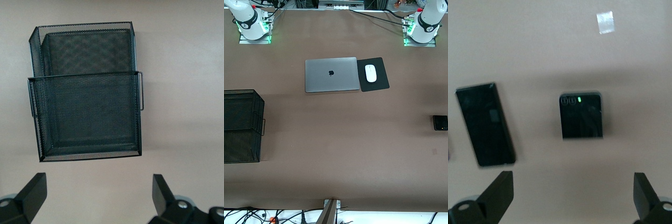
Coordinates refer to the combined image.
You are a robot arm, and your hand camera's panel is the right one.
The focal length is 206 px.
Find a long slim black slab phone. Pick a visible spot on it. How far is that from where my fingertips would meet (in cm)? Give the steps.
Where the fingertips would meet: at (574, 177), depth ≈ 16.4 cm
Long slim black slab phone: at (485, 124), depth ≈ 36.8 cm
Forward = object depth - fingertip depth = 36.8 - 16.4 = 20.4 cm
Right of the fingertips ≈ -17.2 cm
Down from the fingertips ≈ -1.6 cm
Distance = √(forward² + right² + down²) = √(20.4² + (-17.2)² + (-1.6)²) = 26.7 cm
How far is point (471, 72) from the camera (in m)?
0.353
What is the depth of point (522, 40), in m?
0.335
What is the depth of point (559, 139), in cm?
37.9
